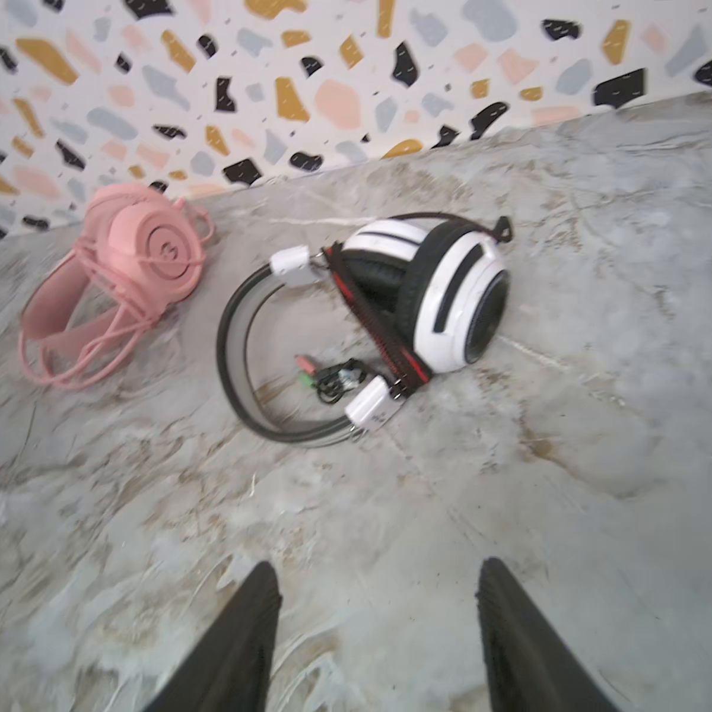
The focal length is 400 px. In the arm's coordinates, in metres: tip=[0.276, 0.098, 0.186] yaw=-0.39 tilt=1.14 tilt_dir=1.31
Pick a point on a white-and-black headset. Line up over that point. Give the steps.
White-and-black headset: pixel (440, 295)
Spot straight below the gripper: (454, 638)
Error right in the image: about 0.021 m, ignoring height (the point only appears left of the landing spot because of the viewpoint)
Error up in the image: about 0.161 m
Image right, in the arm's axes = (cos(yaw), sin(yaw)) = (cos(-0.39), sin(-0.39)) = (0.925, -0.380)
Image up, in the arm's axes = (-sin(yaw), cos(yaw)) = (0.380, 0.925)
Move = error right * image right + error up * image up = 0.021 * (0.925, -0.380) + 0.161 * (0.380, 0.925) = (0.081, 0.141) m
New position = tip + move = (0.276, 0.098) + (0.081, 0.141) = (0.357, 0.239) m
Distance to move = sqrt(0.081^2 + 0.141^2) = 0.163 m
Lined up already (within 0.02 m)? 0.163 >= 0.02, so no
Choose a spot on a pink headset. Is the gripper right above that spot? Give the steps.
Pink headset: pixel (145, 258)
Spot straight below the gripper: (454, 638)
Error right in the image: about -0.258 m
Error up in the image: about 0.294 m
Image right, in the arm's axes = (cos(yaw), sin(yaw)) = (cos(-0.39), sin(-0.39)) = (0.925, -0.380)
Image up, in the arm's axes = (-sin(yaw), cos(yaw)) = (0.380, 0.925)
Move = error right * image right + error up * image up = -0.258 * (0.925, -0.380) + 0.294 * (0.380, 0.925) = (-0.127, 0.370) m
New position = tip + move = (0.276, 0.098) + (-0.127, 0.370) = (0.149, 0.468) m
Distance to move = sqrt((-0.127)^2 + 0.370^2) = 0.391 m
Lined up (within 0.02 m)? 0.391 >= 0.02, so no
